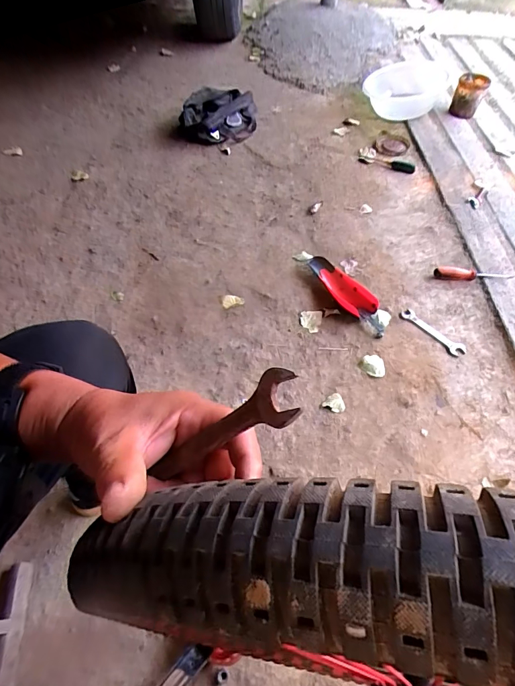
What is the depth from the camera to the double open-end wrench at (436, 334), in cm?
97.8
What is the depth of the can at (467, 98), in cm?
139.1
